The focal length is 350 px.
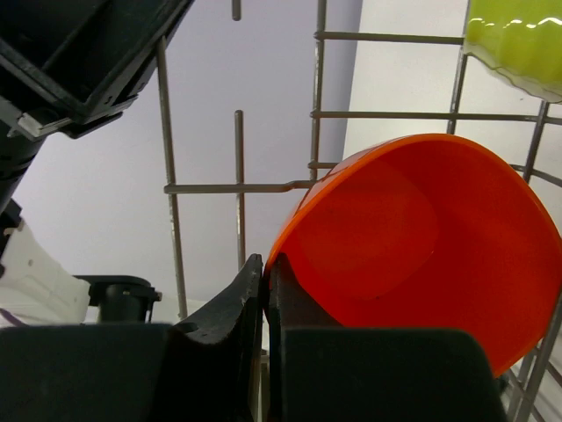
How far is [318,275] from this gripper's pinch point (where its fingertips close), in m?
0.043

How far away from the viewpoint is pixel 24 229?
298mm

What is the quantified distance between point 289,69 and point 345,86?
0.378 ft

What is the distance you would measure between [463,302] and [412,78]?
0.343 meters

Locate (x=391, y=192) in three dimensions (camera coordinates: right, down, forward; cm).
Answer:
(5.3, -1.0, 16.9)

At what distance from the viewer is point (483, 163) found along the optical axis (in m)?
0.134

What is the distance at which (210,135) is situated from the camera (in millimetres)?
707

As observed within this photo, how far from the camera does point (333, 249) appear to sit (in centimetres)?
18.0

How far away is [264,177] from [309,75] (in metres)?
0.227

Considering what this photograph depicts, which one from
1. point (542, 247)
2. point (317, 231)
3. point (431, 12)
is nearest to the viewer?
point (542, 247)

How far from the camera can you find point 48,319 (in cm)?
37.9

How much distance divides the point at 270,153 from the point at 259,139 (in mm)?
37

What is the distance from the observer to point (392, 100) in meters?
0.487

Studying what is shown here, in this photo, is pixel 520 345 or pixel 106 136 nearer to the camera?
pixel 520 345

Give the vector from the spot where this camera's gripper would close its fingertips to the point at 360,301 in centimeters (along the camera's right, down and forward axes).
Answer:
(4.8, 2.9, 4.1)

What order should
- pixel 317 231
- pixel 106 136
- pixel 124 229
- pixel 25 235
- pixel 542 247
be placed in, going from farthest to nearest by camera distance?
pixel 124 229
pixel 106 136
pixel 25 235
pixel 317 231
pixel 542 247

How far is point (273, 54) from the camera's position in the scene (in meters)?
0.643

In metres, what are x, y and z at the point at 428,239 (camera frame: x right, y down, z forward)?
(0.076, 0.014, 0.181)

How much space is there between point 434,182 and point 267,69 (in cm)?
56.7

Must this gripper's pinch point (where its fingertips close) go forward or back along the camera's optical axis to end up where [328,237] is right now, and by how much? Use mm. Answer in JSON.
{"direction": "forward", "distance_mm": 29}

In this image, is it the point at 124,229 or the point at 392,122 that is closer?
the point at 392,122

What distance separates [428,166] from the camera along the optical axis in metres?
0.151

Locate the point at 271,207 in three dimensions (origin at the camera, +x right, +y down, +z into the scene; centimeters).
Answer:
(-2.5, -1.3, 79.3)

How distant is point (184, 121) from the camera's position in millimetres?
691

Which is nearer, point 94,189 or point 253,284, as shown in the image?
point 253,284

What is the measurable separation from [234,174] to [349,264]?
595 millimetres

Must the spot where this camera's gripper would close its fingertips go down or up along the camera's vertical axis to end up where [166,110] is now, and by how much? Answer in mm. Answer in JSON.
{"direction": "up", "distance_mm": 67}
